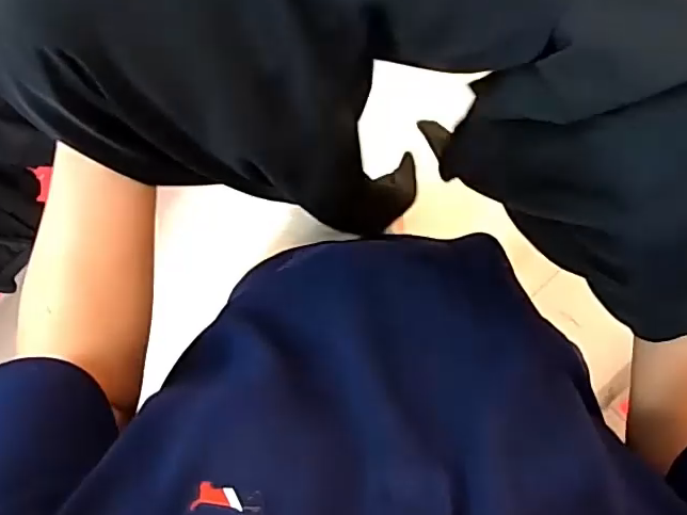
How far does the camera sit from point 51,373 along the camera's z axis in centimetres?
34.1

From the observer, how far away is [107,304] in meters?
0.380

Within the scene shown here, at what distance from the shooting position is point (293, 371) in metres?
0.349

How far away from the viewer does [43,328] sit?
376 mm

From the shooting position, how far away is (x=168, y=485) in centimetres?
26.6

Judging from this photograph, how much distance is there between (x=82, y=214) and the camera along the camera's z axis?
1.173ft
